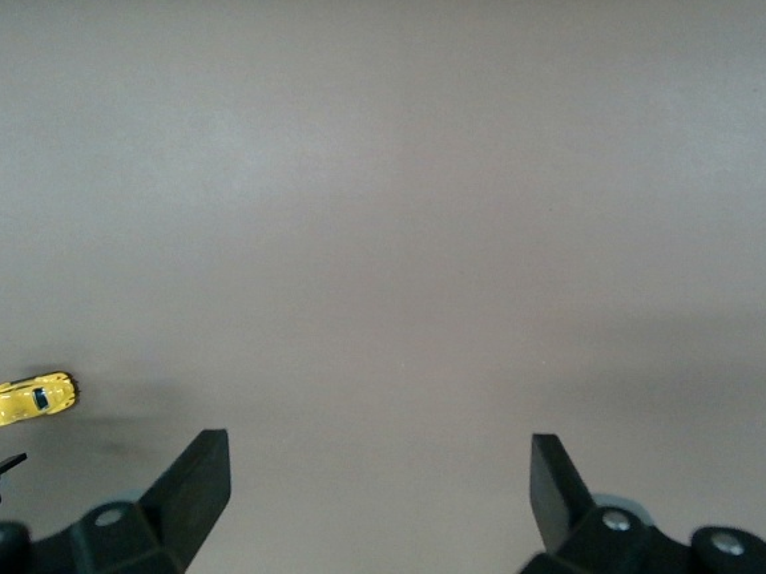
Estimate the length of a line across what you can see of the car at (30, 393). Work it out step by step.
True size ≈ 4.6 cm
Edge pixels: (27, 378), (35, 417)
Size in pixels = √((35 - 27)² + (417 - 378)²) = 40 px
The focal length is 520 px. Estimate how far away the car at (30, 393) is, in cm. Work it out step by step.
Distance from the camera = focal length × true size / size in pixels = 520 × 4.6 / 40 = 59.8 cm
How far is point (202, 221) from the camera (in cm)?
58.8
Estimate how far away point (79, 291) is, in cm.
60.5
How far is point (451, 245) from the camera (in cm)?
57.4
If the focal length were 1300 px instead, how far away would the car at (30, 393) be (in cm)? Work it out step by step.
Distance from the camera = focal length × true size / size in pixels = 1300 × 4.6 / 40 = 149.5 cm
